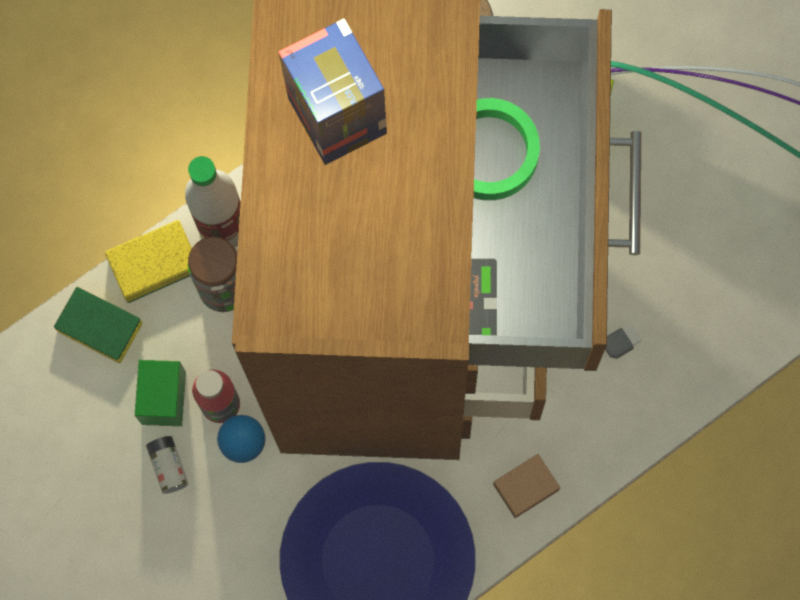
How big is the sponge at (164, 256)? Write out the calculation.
True size ≈ 9.7 cm
Endpoints: (116, 277), (190, 245)
Apparent size = √((190 - 116)² + (277 - 245)²) = 81 px
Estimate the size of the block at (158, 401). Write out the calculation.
True size ≈ 7.6 cm
Endpoints: (157, 425), (162, 361)
Apparent size = √((162 - 157)² + (425 - 361)²) = 64 px
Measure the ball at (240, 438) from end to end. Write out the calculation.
True size ≈ 5.5 cm
Endpoints: (224, 455), (257, 422)
Apparent size = √((257 - 224)² + (455 - 422)²) = 47 px
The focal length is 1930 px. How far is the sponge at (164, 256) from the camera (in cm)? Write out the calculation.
Depth = focal length × true size / apparent size = 1930 × 9.7 / 81 = 231.1 cm
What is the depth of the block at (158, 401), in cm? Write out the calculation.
Depth = focal length × true size / apparent size = 1930 × 7.6 / 64 = 229.2 cm
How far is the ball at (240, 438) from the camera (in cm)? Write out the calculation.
Depth = focal length × true size / apparent size = 1930 × 5.5 / 47 = 225.9 cm
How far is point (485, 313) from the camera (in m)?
1.898
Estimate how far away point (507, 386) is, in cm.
215.6
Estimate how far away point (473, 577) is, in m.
2.236
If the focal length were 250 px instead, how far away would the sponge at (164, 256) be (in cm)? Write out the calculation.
Depth = focal length × true size / apparent size = 250 × 9.7 / 81 = 29.9 cm
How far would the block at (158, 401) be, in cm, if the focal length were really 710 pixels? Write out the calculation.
Depth = focal length × true size / apparent size = 710 × 7.6 / 64 = 84.3 cm
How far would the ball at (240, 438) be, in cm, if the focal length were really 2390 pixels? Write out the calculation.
Depth = focal length × true size / apparent size = 2390 × 5.5 / 47 = 279.7 cm
